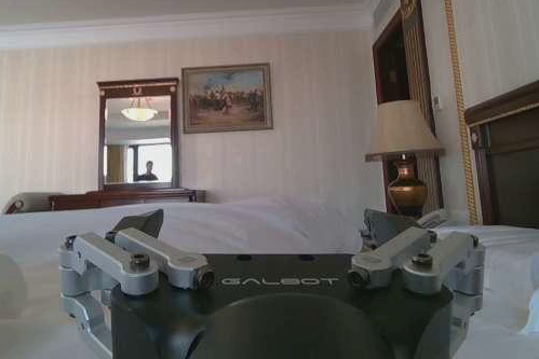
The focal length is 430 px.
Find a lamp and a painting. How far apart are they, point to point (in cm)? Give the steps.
Lamp: pixel (402, 136), depth ≈ 226.7 cm
Painting: pixel (226, 98), depth ≈ 378.6 cm
Offset in the image plane ≈ 104.7 cm
Depth offset = 378.6 - 226.7 = 151.9 cm
Straight-line distance = √(offset in the image plane² + depth offset²) = √(104.7² + 151.9²) = 184.5 cm
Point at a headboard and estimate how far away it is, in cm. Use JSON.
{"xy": [531, 133], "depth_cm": 151.2}
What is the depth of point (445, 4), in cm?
224.6
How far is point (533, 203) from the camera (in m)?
1.530
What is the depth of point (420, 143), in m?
2.224
